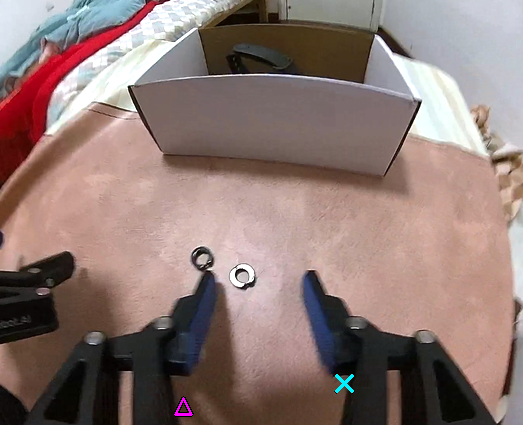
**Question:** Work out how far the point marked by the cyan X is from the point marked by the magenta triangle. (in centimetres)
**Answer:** 8.8 centimeters

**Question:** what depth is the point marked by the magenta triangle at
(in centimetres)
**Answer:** 9.3 centimeters

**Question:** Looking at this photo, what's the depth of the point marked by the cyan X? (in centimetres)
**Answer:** 9.7 centimeters

